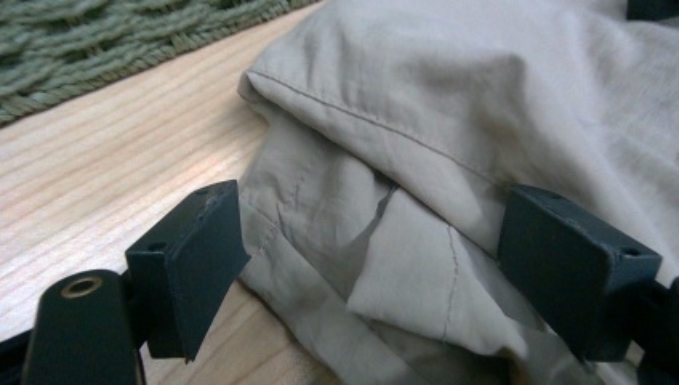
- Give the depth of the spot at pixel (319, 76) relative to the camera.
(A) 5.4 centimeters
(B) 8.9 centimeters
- (B) 8.9 centimeters
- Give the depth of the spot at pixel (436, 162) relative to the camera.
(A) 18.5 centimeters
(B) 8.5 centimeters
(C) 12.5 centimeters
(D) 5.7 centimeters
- (B) 8.5 centimeters
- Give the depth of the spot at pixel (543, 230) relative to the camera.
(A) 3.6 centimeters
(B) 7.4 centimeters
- (B) 7.4 centimeters
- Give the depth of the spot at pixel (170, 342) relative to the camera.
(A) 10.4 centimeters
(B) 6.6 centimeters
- (B) 6.6 centimeters
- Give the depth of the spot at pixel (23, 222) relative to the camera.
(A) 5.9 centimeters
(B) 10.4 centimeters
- (B) 10.4 centimeters
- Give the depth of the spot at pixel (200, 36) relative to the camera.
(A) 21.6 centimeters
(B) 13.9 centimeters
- (B) 13.9 centimeters
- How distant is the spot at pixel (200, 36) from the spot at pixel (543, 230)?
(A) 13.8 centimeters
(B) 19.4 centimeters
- (A) 13.8 centimeters
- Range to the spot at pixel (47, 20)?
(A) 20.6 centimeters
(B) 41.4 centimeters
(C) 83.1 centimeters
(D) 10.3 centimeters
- (D) 10.3 centimeters
